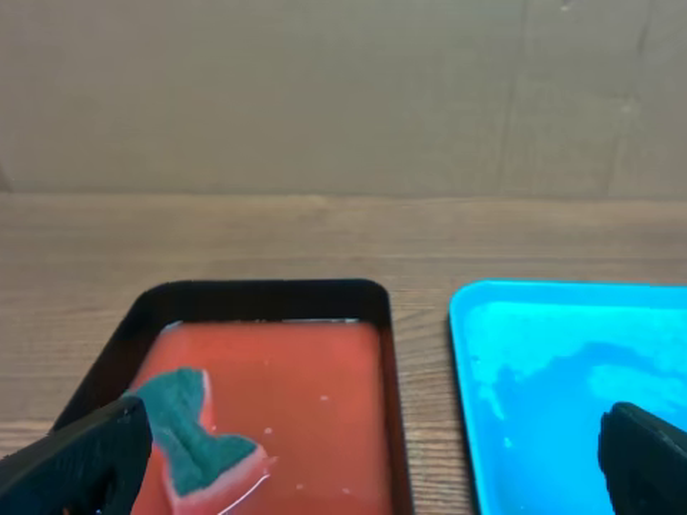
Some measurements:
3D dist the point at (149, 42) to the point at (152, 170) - 15.9 centimetres
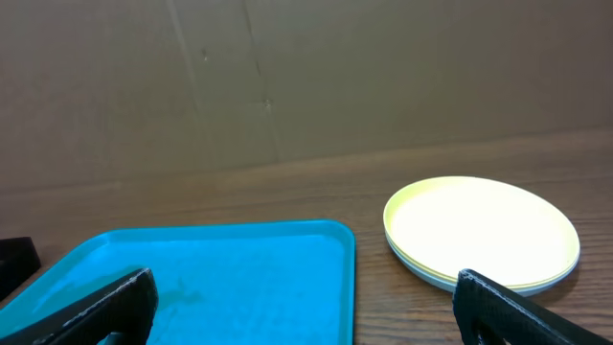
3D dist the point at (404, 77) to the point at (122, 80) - 55.5 centimetres
